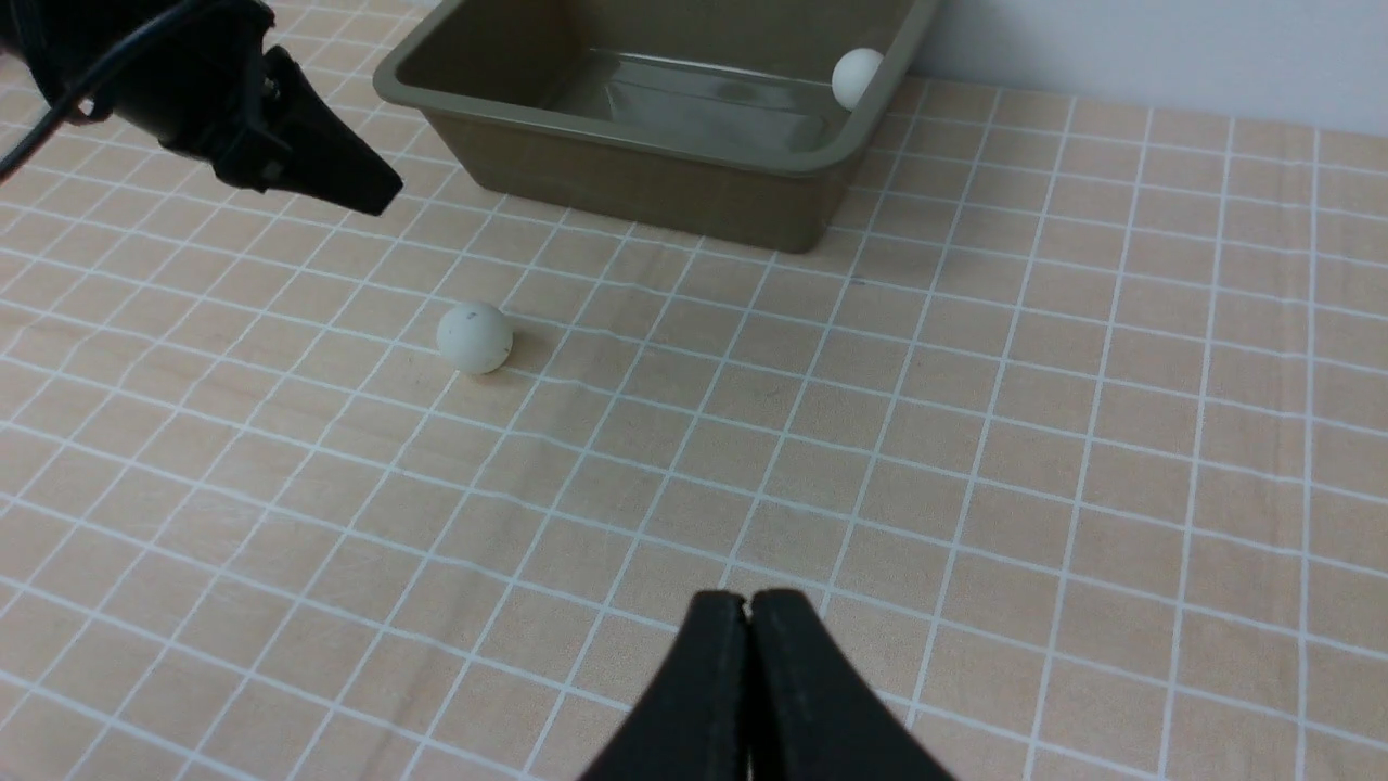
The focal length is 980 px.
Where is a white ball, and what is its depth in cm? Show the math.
Location: (474, 337)
Opposite edges: (448, 311), (501, 364)
Span in the image = sqrt((501 - 448)^2 + (364 - 311)^2) = 75 px
True span: about 4.2 cm
Distance = focal length * true span / span in the image = 980 * 4.2 / 75 = 54.9 cm
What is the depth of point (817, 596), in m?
0.436
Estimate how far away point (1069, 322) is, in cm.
53.0
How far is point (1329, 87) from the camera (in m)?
0.588
